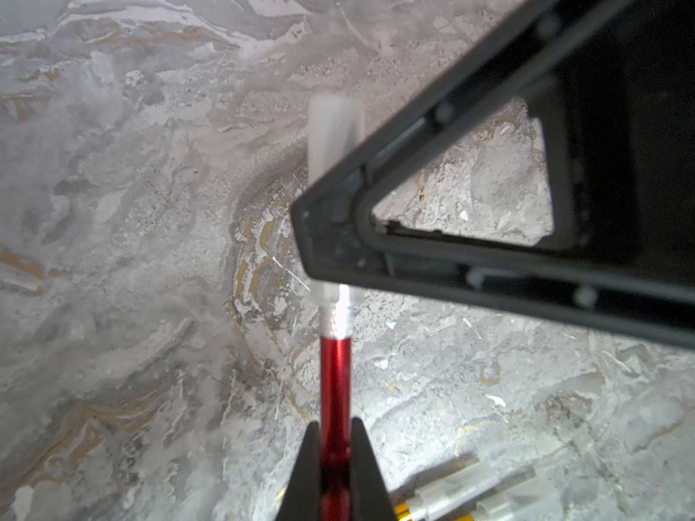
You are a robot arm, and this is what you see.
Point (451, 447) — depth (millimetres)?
approximately 151 mm

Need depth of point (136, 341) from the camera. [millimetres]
approximately 125 mm

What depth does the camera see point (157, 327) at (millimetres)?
approximately 128 mm

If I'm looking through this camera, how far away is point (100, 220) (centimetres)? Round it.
approximately 13 cm

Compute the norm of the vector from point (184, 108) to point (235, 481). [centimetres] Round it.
approximately 17 cm

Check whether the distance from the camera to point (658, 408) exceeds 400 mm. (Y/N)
N

